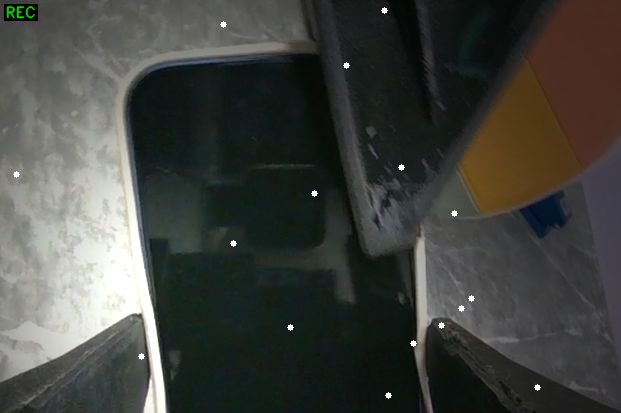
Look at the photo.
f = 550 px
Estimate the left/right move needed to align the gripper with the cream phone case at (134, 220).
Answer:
40 mm left.
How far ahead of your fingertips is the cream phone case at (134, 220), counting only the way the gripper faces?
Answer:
Approx. 17 mm.
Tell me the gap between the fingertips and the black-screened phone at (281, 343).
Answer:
Approx. 5 mm.
